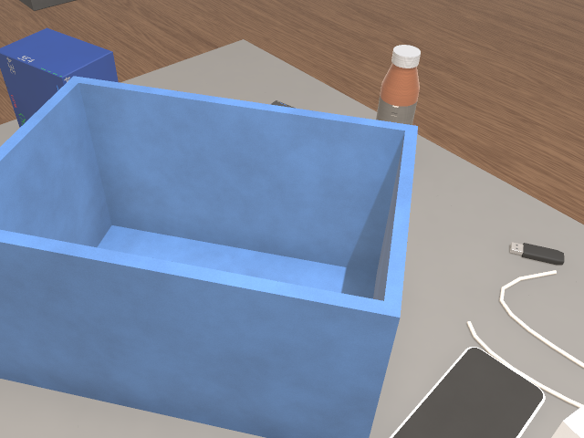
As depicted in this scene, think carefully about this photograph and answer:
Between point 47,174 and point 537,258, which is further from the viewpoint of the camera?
point 537,258

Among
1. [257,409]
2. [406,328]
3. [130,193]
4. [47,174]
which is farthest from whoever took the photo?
[130,193]

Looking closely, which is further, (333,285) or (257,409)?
(333,285)

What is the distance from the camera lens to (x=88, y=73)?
552 millimetres

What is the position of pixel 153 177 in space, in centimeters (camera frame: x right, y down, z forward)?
(-13.2, -4.0, 55.3)

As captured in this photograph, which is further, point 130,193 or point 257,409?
point 130,193

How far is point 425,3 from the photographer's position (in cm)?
270.2

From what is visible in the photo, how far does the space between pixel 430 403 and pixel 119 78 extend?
1.889m

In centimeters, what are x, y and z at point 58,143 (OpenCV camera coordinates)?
(-19.5, -6.3, 48.4)

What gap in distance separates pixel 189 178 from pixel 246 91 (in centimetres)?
32.4

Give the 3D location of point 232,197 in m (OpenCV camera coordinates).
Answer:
(-0.057, -0.020, 0.548)

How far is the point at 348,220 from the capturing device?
53.6 cm

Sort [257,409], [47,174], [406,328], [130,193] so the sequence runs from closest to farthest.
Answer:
1. [257,409]
2. [47,174]
3. [406,328]
4. [130,193]

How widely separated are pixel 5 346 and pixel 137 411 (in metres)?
0.112

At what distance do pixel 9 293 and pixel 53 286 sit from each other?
0.040m

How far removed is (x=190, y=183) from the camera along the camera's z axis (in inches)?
21.57

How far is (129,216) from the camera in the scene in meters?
0.596

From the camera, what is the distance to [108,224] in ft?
1.972

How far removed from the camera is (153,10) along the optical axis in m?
2.526

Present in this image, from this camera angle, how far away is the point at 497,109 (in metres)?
2.010

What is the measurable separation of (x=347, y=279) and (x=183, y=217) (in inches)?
6.84

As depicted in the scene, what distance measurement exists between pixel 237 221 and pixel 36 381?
8.83 inches

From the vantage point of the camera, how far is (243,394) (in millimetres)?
410
